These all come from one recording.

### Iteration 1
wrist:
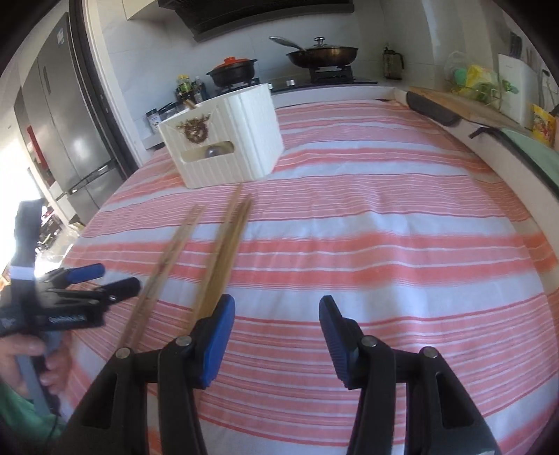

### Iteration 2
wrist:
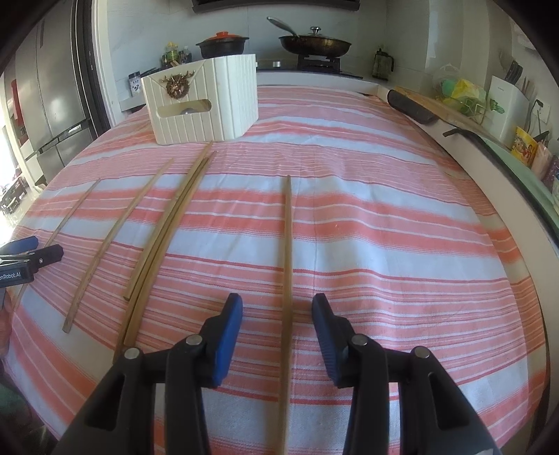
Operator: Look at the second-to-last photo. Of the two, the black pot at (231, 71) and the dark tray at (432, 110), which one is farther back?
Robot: the black pot
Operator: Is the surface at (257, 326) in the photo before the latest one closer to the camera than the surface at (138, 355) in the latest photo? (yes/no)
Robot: no
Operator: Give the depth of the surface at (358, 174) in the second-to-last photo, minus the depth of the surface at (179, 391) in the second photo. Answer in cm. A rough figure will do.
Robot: 20 cm
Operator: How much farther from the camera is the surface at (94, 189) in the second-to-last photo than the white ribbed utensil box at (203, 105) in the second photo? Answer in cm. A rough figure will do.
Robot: 68 cm
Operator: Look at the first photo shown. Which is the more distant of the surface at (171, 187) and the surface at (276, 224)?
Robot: the surface at (171, 187)
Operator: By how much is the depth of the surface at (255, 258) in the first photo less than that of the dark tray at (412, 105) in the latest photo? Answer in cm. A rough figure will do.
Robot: 16 cm
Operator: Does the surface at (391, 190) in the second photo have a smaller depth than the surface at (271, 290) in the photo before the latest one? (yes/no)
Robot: no
